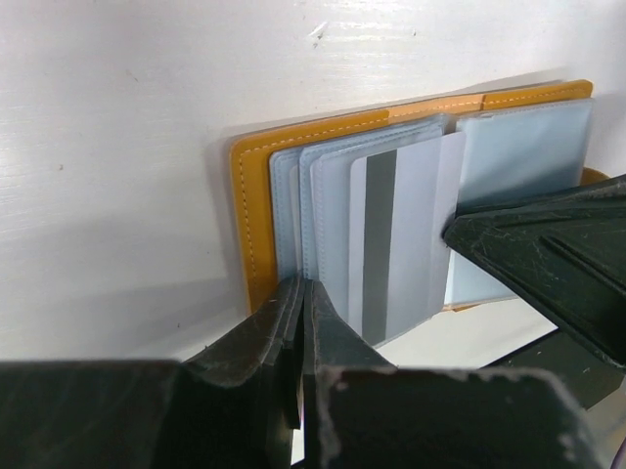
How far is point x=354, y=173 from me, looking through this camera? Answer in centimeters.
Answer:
13.8 centimeters.
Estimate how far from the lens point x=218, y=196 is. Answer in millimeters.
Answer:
131 millimeters.
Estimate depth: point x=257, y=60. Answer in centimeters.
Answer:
12.0 centimeters.
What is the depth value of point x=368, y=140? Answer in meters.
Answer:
0.139 meters.
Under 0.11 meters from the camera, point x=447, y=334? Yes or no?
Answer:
No.
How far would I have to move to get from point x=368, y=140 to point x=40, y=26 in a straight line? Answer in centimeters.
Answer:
9.1 centimeters.
